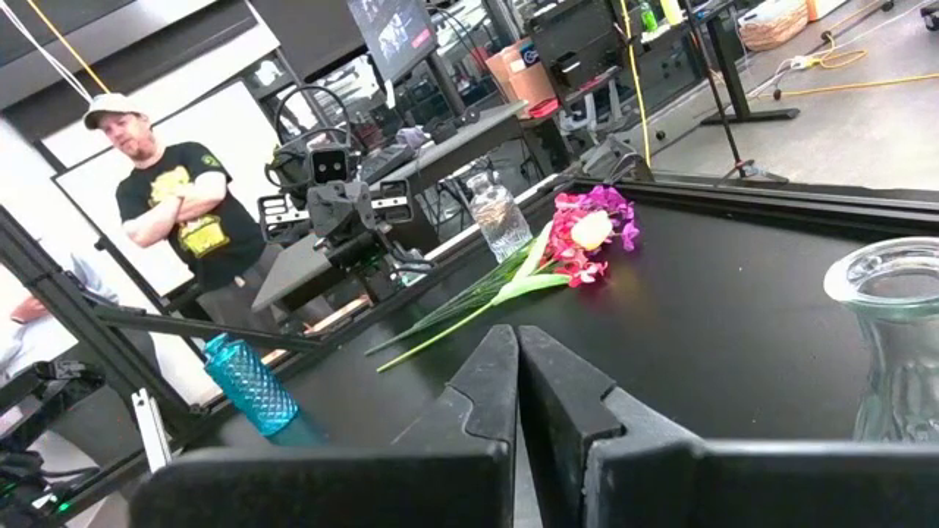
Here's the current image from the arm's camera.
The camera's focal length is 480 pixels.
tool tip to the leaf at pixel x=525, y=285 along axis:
16.3 inches.
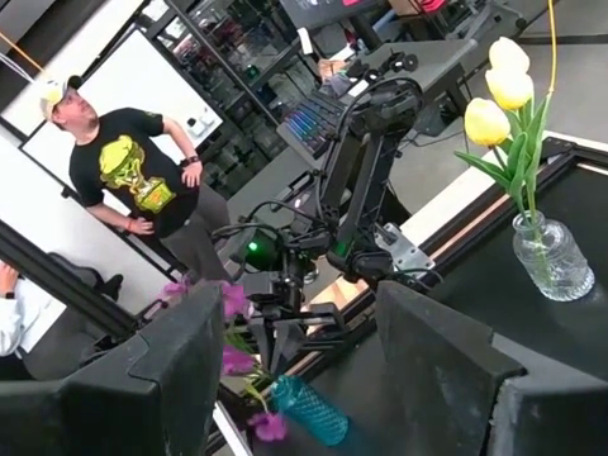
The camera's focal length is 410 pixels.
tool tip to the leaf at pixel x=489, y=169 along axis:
12.7 inches.
